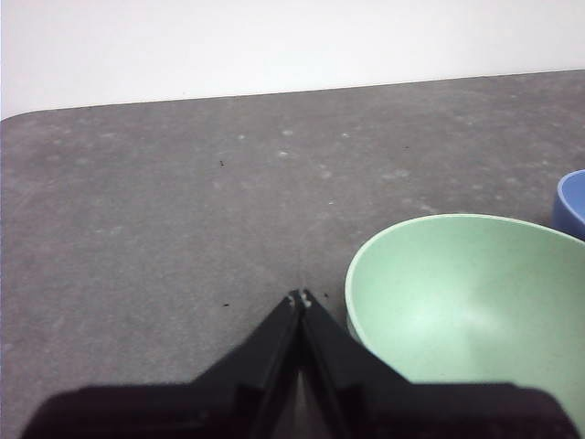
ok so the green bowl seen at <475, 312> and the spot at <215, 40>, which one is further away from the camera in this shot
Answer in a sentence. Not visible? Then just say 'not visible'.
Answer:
Of the green bowl seen at <475, 312> and the spot at <215, 40>, the camera is farther from the spot at <215, 40>.
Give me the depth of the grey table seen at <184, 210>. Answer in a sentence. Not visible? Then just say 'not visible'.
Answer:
The grey table seen at <184, 210> is at a depth of 42.3 cm.
